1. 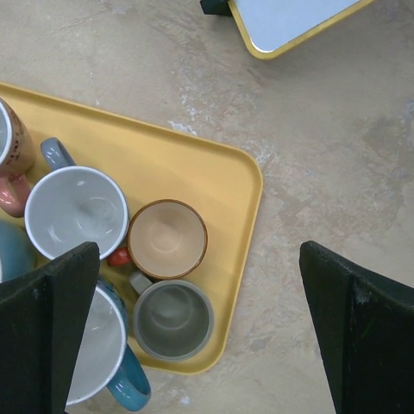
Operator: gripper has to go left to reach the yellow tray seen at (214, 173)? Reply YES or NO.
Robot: NO
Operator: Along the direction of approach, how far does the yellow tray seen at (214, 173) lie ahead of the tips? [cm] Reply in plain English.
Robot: The gripper's remaining advance to be level with the yellow tray seen at (214, 173) is 15.7 centimeters.
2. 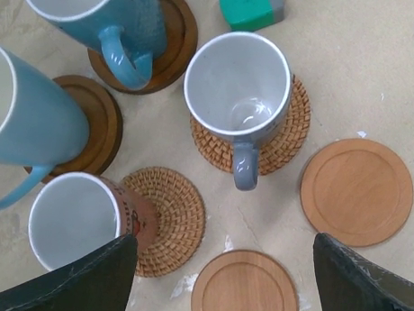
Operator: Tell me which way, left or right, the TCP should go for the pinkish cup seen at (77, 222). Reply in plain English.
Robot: To line up with the pinkish cup seen at (77, 222), the gripper must shift left.
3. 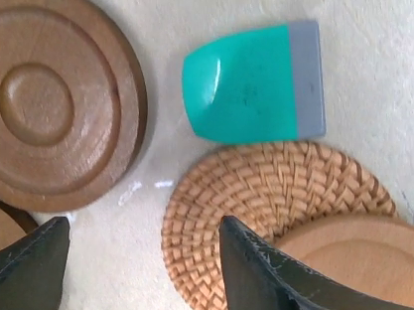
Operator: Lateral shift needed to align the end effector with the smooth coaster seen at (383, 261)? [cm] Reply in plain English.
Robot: The off-center distance of the smooth coaster seen at (383, 261) from the gripper centerline is 10.3 centimeters right.
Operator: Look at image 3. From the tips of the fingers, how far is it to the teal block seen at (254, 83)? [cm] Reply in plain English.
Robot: The Euclidean distance from the gripper fingertips to the teal block seen at (254, 83) is 6.8 centimeters.
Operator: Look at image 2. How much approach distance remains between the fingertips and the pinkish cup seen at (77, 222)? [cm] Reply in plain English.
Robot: Along the tool axis, the pinkish cup seen at (77, 222) sits beyond the tool tip by 7.8 centimeters.
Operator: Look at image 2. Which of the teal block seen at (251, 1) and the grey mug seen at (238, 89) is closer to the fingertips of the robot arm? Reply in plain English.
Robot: Of the teal block seen at (251, 1) and the grey mug seen at (238, 89), the one the claw is nearest to is the grey mug.
